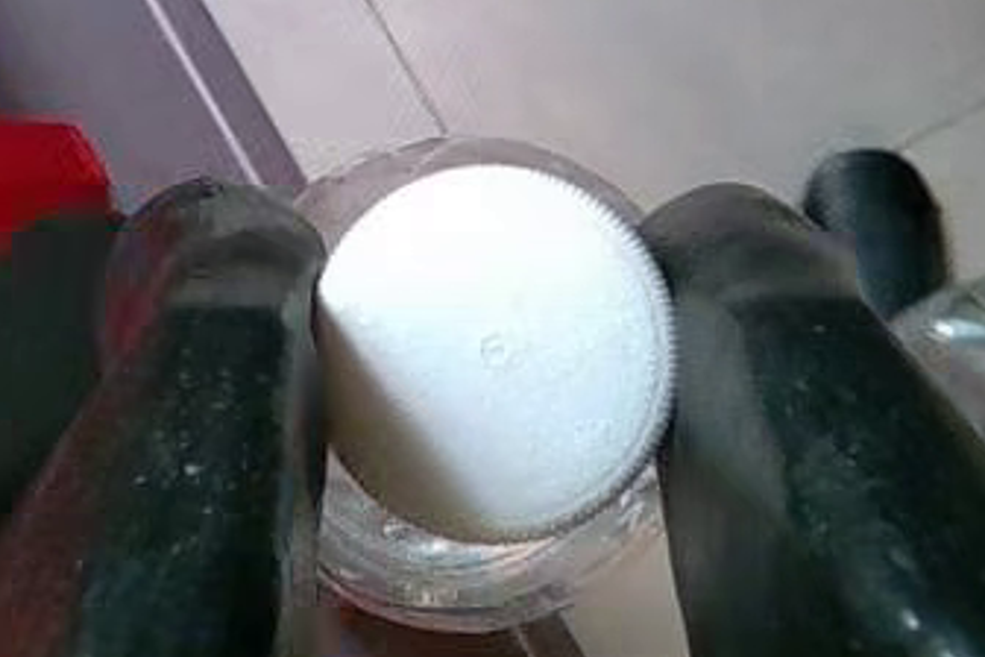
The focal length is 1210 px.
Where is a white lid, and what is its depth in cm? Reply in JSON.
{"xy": [493, 318], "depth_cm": 8.6}
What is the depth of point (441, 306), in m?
0.09
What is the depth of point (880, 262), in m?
0.60
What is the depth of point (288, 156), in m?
0.72
